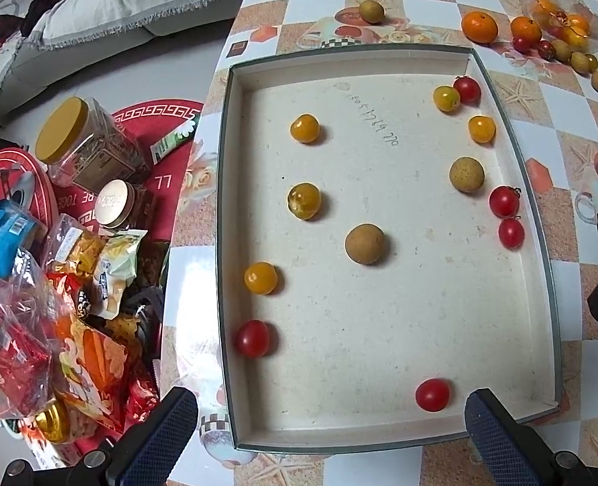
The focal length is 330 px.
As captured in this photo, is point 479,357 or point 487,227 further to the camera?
point 487,227

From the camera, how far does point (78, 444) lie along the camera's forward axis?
0.409 m

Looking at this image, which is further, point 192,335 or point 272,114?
point 272,114

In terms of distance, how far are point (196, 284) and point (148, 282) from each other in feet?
0.728

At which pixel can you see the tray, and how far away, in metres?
[398,314], 0.200 metres

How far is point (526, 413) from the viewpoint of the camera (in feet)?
0.476

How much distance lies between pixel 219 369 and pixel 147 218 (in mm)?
342

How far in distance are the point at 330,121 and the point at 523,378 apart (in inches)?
9.62

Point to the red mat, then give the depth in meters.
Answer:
[177, 163], 0.514 meters

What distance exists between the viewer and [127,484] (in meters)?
0.054

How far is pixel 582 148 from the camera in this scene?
210mm

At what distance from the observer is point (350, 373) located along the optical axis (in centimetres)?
19.6

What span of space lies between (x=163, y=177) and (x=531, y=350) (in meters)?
0.550

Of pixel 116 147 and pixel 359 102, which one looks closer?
pixel 359 102

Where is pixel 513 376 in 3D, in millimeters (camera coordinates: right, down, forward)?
(148, 88, 174)

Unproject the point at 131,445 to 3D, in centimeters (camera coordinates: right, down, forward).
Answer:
(-4.6, 5.0, 6.5)

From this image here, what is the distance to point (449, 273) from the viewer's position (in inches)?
7.92

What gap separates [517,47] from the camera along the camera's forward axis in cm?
24.5

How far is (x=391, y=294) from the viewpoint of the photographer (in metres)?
0.205
